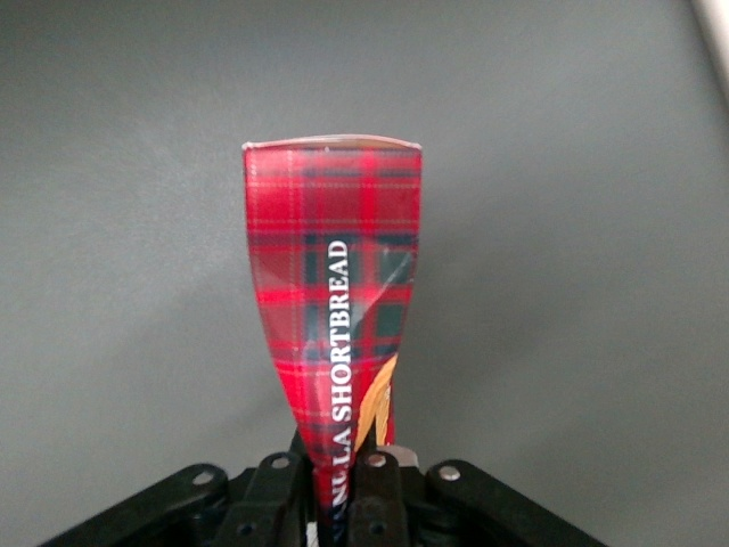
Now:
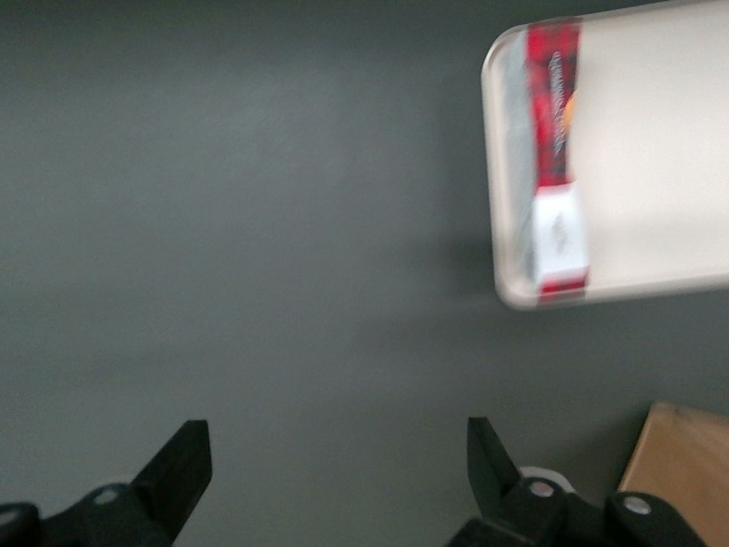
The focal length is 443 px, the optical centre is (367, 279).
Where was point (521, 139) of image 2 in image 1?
out of view
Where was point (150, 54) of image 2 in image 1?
[175, 44]
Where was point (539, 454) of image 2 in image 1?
out of view
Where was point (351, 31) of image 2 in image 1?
out of view
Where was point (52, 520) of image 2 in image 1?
on the gripper
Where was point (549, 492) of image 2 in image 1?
on the gripper
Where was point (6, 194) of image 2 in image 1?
[10, 363]
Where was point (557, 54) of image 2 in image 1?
out of view
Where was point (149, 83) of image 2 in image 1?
[188, 91]
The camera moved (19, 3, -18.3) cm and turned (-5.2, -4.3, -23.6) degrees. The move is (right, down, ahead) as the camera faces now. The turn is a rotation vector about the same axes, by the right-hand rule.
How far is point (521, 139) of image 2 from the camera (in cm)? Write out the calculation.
Match in image 1: out of view, so can't triangulate
Estimated depth ≈ 40.7 cm
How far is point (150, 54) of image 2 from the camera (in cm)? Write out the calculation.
Match in image 1: (175, 44)
Lens distortion: small
Without the rotation = (175, 44) rotated by (5.2, 4.3, 23.6) degrees = (323, -58)
Parallax in x = 323 - 150 = 173 px
Pixels from centre = 323 - 367 = -44 px
Depth = (focal length * move right - pixels from centre * move ahead) / parallax = (443 * 19 - (-44) * (-18.3)) / 173 = (8417 - 805.2) / 173 = 7611.8 / 173 = 44.0 cm
